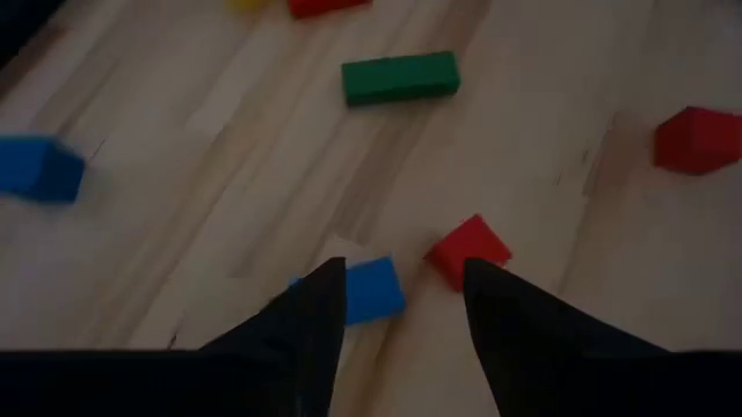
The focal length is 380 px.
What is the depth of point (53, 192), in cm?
21.3
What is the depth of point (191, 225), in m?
0.223
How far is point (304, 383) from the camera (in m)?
0.066
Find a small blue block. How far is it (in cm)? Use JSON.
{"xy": [373, 287], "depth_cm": 20.4}
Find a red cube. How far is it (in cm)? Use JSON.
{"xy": [471, 248], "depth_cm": 19.6}
